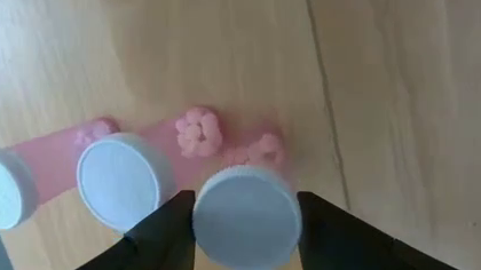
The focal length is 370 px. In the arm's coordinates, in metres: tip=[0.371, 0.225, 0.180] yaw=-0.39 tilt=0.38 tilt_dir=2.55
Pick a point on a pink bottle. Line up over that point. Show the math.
Pink bottle: at (246, 214)
Going straight down, the gripper lands at: (253, 209)
Offset right in the picture ~ 0.004 m
Offset up in the picture ~ 0.008 m
Picture right, in the arm's axes = (cos(yaw), sin(yaw)) = (cos(-0.39), sin(-0.39)) = (0.925, -0.380)
Picture up, in the arm's axes = (-sin(yaw), cos(yaw)) = (0.380, 0.925)
Move = offset right * picture right + offset up * picture up = 0.004 * (0.925, -0.380) + 0.008 * (0.380, 0.925) = (0.007, 0.006) m
Target = tip + move = (0.371, 0.225) + (0.007, 0.006) = (0.378, 0.231) m
Length of the move = sqrt(0.007**2 + 0.006**2) = 0.009 m
Lined up to begin with (within 0.02 m)? 0.009 < 0.02, so yes
